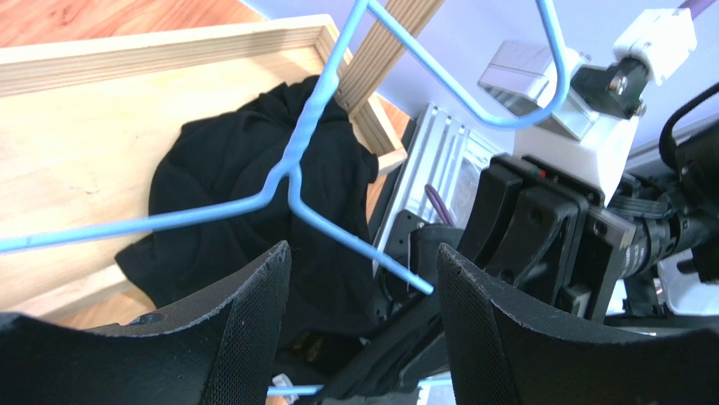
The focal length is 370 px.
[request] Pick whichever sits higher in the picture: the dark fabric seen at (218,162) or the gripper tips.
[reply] The dark fabric seen at (218,162)
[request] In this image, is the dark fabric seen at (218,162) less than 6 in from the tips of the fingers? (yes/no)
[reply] No
